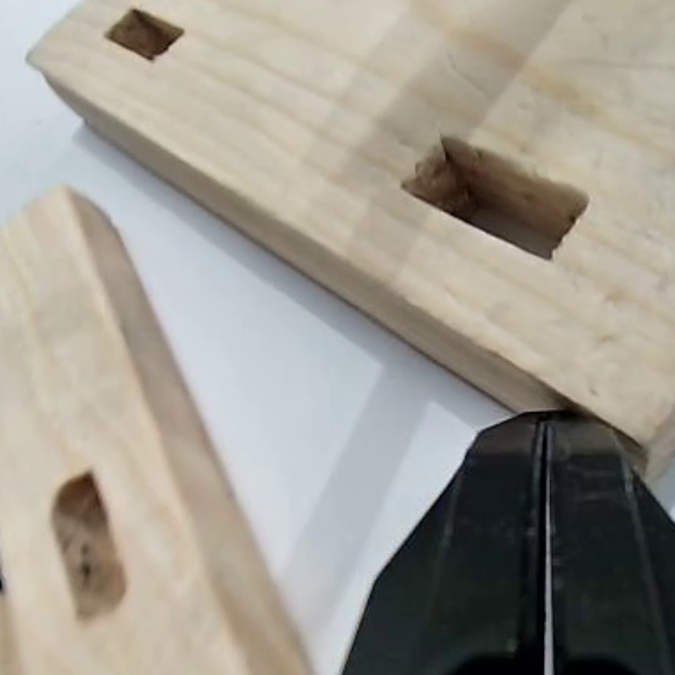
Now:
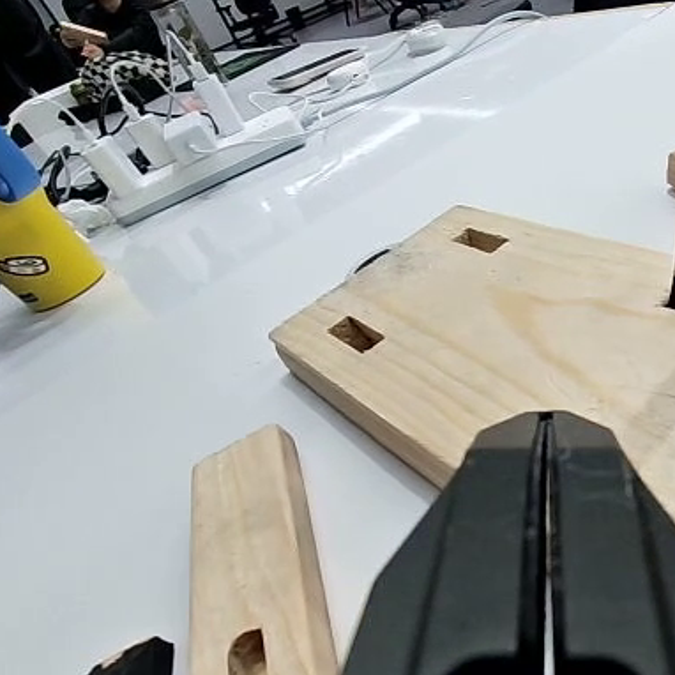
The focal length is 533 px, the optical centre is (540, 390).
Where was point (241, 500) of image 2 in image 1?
[29, 302]
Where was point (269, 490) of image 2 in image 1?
[68, 279]
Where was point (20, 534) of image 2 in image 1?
out of view
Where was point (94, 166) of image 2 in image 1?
out of view
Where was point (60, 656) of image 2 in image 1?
out of view
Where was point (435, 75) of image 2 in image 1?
out of view
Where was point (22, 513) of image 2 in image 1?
out of view
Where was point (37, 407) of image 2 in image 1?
out of view
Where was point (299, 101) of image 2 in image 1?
out of view
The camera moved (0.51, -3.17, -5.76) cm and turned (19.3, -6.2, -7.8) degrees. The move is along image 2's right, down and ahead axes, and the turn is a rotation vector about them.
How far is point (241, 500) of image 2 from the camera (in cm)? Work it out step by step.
Same point in image 1: (29, 302)
Lens distortion: small
Without the rotation = (29, 302) rotated by (-19.3, 6.2, 7.8) degrees = (140, 424)
Disparity in x = 140 - 241 = -101 px
Pixels from centre = 140 - 540 = -400 px
Depth = (focal length * move right - pixels from centre * move ahead) / disparity = (533 * 0.51 - (-400) * (-5.76)) / (-101) = (271.83 - 2304) / (-101) = -2032.17 / (-101) = 20.1 cm
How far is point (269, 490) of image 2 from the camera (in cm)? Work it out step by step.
Same point in image 1: (68, 279)
Lens distortion: small
Without the rotation = (68, 279) rotated by (-19.3, 6.2, 7.8) degrees = (179, 409)
Disparity in x = 179 - 269 = -90 px
Pixels from centre = 179 - 540 = -361 px
Depth = (focal length * move right - pixels from centre * move ahead) / disparity = (533 * 0.51 - (-361) * (-5.76)) / (-90) = (271.83 - 2079.36) / (-90) = -1807.53 / (-90) = 20.1 cm
